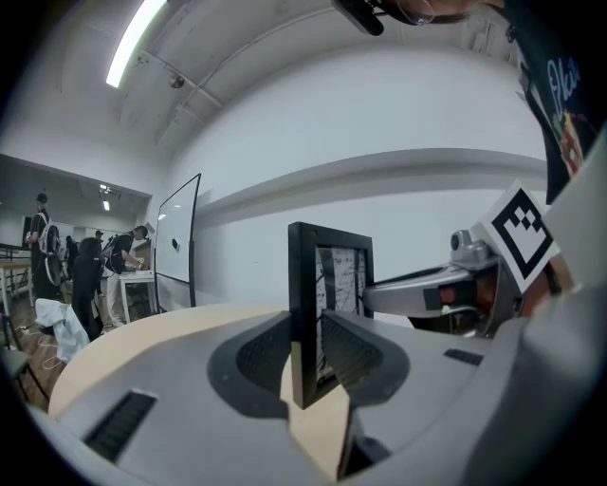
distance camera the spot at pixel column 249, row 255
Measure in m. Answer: 1.039 m
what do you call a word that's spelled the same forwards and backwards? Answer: a word like that is called a palindrome.
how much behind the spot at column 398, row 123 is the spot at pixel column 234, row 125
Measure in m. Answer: 0.577 m
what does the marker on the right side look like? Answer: it's a white square with a black and white blocky pattern, like a printed tag.
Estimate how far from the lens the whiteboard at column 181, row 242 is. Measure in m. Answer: 0.992 m
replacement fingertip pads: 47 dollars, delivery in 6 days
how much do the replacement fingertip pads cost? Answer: the replacement fingertip pads cost 47 dollars.
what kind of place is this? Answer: an indoor room with white walls
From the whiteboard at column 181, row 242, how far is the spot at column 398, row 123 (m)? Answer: 1.682 m
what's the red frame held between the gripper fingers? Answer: the frame is actually black, not red
